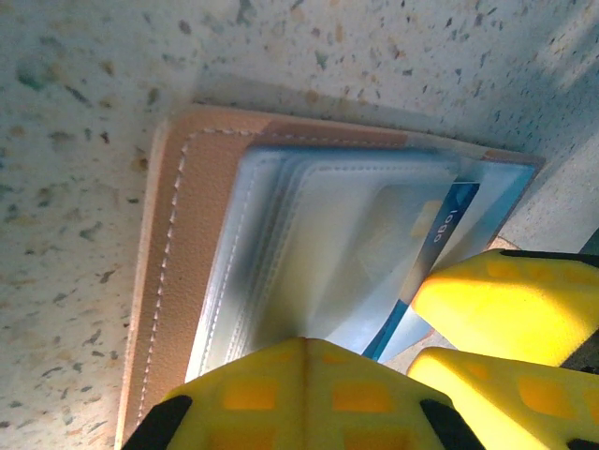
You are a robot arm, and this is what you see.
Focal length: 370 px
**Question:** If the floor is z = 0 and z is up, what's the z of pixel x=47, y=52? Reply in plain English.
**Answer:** Relative to the floor, the height of pixel x=47, y=52 is 0 mm.

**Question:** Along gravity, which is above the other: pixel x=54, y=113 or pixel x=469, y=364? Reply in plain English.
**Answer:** The one that's higher is pixel x=469, y=364.

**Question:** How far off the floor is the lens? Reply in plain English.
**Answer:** The lens's height over the floor is 52 mm.

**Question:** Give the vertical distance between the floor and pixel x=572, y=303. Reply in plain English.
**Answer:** Relative to the floor, the height of pixel x=572, y=303 is 48 mm.

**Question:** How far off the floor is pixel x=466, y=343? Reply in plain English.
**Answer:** Measured up from the floor, pixel x=466, y=343 is at 32 mm.

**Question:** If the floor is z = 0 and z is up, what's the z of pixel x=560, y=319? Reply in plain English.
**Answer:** Pixel x=560, y=319 is 48 mm above the floor.

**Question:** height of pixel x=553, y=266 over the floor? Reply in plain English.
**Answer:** Relative to the floor, the height of pixel x=553, y=266 is 36 mm.

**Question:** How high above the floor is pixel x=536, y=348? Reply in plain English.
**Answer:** Relative to the floor, the height of pixel x=536, y=348 is 48 mm.

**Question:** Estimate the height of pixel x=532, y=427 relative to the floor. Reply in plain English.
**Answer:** Relative to the floor, the height of pixel x=532, y=427 is 58 mm.

